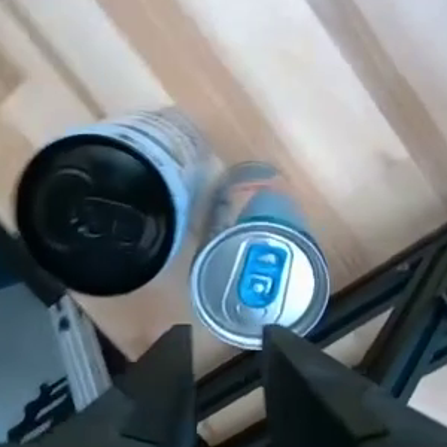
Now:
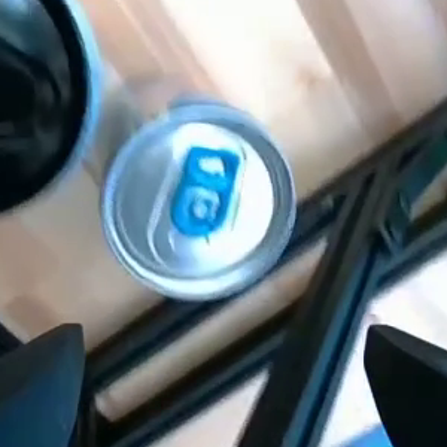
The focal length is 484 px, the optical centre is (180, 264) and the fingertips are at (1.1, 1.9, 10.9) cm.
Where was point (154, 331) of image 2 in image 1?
[242, 374]
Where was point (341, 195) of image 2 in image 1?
[417, 262]
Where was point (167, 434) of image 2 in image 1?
out of view
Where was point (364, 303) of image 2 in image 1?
[422, 365]
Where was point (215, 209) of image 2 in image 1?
[269, 289]
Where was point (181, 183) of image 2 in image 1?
[244, 270]
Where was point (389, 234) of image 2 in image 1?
out of view
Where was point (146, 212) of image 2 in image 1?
[222, 288]
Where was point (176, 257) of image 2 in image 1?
[243, 321]
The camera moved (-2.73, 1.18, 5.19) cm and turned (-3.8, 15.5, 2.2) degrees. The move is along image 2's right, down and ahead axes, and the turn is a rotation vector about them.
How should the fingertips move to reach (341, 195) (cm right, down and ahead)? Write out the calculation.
Match in image 1: (417, 262)
Lens distortion: small
Corrected for the turn = (417, 262) rotated by (3.8, -15.5, -2.2) degrees = (270, 225)
Parallax in x = 270 - 341 = -71 px
Pixels from centre = 270 - 180 = 90 px
Depth = (focal length * move right - pixels from centre * move ahead) / parallax = (484 * (-2.73) - 90 * 5.19) / (-71) = (-1321.32 - 467.1) / (-71) = -1788.42 / (-71) = 25.2 cm
Right of the camera = (x - centre x) * depth / focal length = (341 - 180) * 25.2 / 484 = 8.4 cm
Down from the camera = (y - centre y) * depth / focal length = (195 - 264) * 25.2 / 484 = -3.6 cm
From the fingertips = (right, down, depth) - fingertips = (8.4, -3.6, 25.2) - (1.1, 1.9, 10.9) = (7.3, -5.5, 14.3) cm
If I closed now, would that point be between the fingertips? no
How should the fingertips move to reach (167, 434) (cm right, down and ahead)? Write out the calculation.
Match in image 1: out of view, so can't triangulate
Depth ~ 31.6 cm
Right of the camera = (x - centre x) * depth / focal length = (167 - 180) * 31.6 / 484 = -0.8 cm
Down from the camera = (y - centre y) * depth / focal length = (434 - 264) * 31.6 / 484 = 11.1 cm
From the fingertips = (right, down, depth) - fingertips = (-0.8, 11.1, 31.6) - (1.1, 1.9, 10.9) = (-1.9, 9.2, 20.7) cm
If I closed now, would that point be between the fingertips? no
